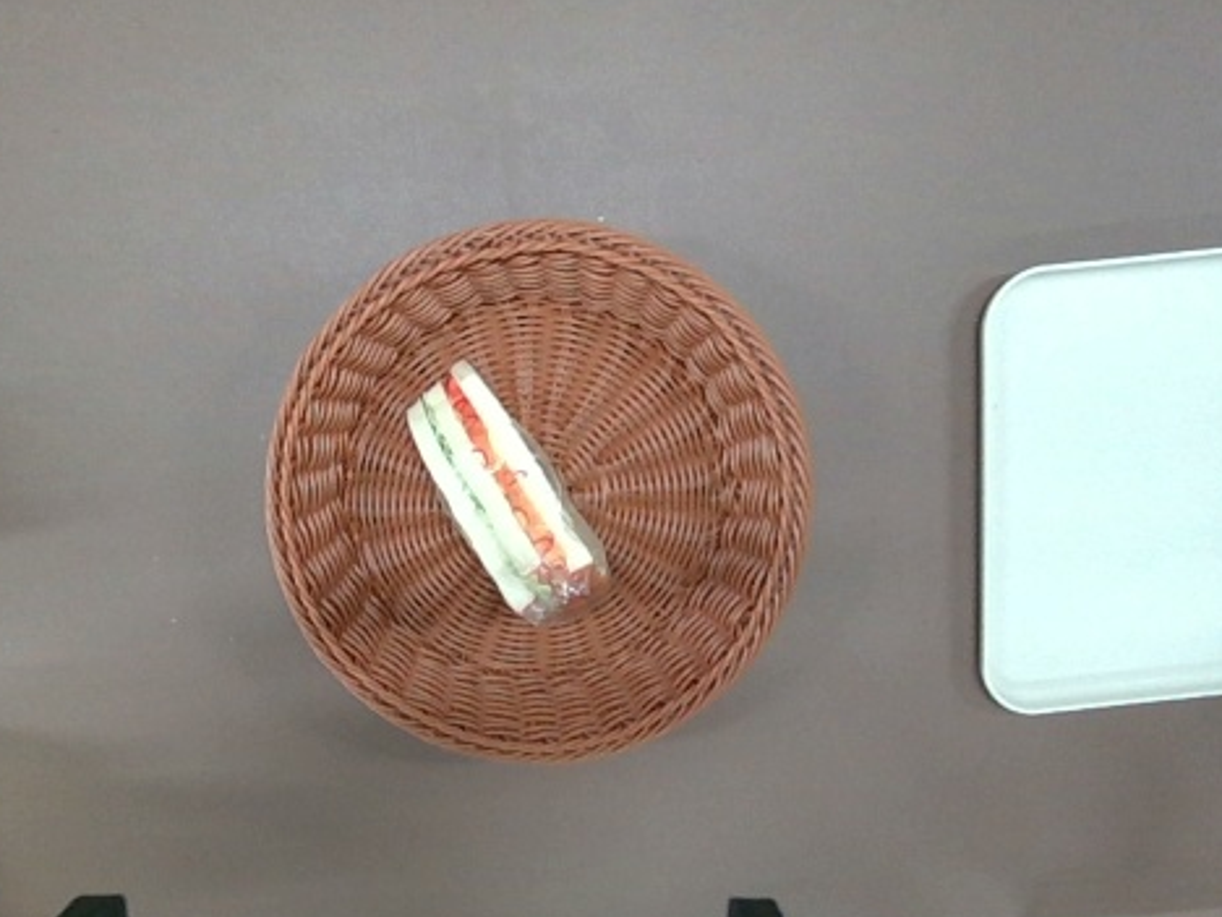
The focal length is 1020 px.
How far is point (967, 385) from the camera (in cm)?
58.5
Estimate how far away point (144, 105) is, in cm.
54.9
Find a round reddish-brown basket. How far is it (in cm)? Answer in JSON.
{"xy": [646, 385], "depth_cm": 57.2}
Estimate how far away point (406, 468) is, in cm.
58.2
